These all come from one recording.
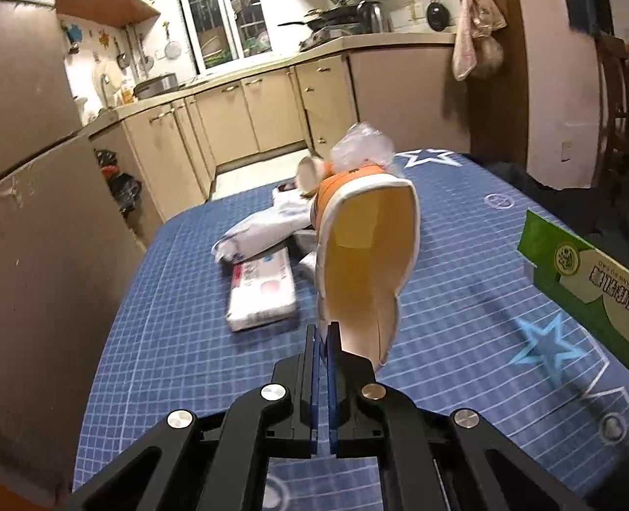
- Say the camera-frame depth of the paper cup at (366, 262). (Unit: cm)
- 13.0 cm
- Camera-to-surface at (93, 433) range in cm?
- 19.0 cm
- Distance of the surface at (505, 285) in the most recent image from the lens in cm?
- 24.1 cm
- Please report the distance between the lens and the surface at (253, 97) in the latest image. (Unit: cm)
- 212.0 cm
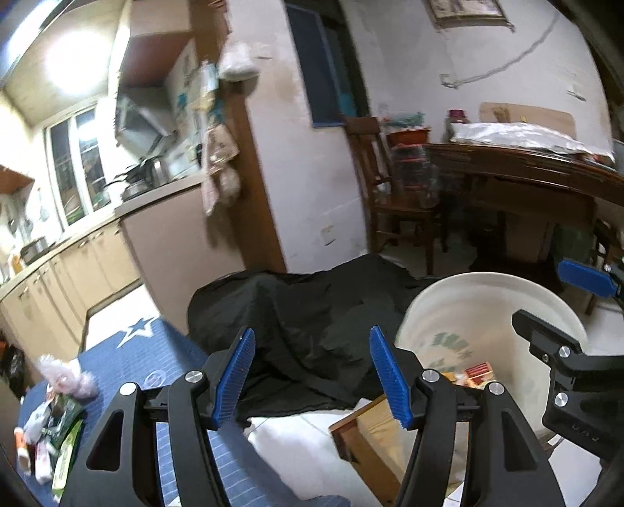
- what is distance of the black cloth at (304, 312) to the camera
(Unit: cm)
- 85.0 cm
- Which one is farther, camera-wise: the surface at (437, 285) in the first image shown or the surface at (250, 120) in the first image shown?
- the surface at (250, 120) in the first image shown
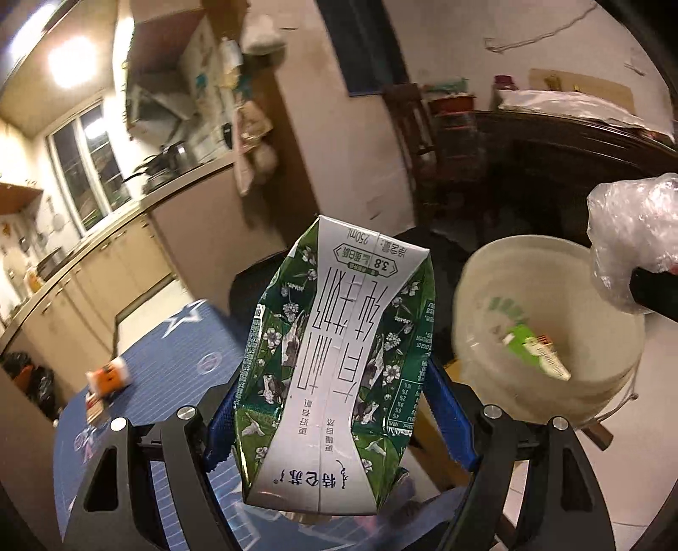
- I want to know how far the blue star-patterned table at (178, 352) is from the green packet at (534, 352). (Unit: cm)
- 58.6 cm
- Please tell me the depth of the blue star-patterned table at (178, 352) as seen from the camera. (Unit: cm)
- 38.6 cm
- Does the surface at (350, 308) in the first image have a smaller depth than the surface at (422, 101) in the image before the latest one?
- yes
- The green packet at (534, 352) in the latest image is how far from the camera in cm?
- 30.2 cm
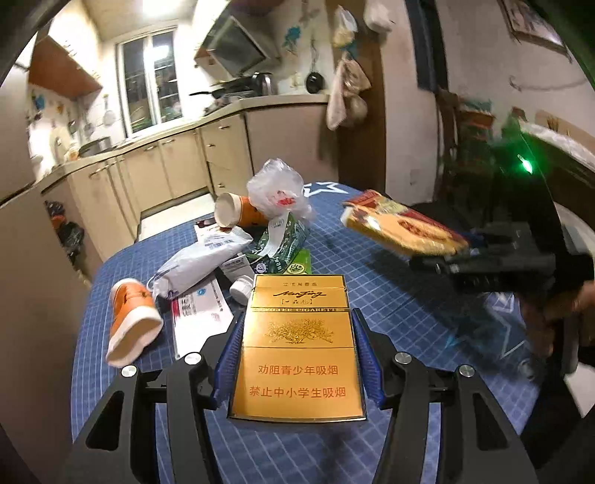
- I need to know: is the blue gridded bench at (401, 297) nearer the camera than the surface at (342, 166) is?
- yes
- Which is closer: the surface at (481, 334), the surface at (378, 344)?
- the surface at (378, 344)
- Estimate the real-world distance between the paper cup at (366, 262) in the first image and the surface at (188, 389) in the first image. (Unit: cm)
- 19.8 cm
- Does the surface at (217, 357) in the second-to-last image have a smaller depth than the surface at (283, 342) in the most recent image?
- no
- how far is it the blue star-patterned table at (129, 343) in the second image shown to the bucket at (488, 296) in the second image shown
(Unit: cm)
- 64.4 cm
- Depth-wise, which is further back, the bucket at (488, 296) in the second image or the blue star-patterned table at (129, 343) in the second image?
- the blue star-patterned table
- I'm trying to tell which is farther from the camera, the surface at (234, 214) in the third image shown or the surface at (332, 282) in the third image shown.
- the surface at (234, 214) in the third image shown
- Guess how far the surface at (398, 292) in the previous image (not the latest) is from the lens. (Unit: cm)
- 9.9 cm
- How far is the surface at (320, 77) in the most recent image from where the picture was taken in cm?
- 100.8 cm
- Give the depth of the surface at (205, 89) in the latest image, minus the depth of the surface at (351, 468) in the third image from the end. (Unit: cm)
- 151.6 cm
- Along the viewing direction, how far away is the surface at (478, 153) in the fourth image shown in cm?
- 119.1 cm
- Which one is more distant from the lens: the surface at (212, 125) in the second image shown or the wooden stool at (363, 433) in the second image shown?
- the surface at (212, 125) in the second image shown
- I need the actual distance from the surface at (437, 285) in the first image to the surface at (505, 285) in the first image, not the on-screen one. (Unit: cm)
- 6.8 cm
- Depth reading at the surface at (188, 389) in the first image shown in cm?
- 22.6 cm
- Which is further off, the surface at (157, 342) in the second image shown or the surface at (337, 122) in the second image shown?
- the surface at (337, 122) in the second image shown
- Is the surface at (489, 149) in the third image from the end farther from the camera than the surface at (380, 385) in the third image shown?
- yes
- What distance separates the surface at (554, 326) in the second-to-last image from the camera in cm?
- 31.2 cm
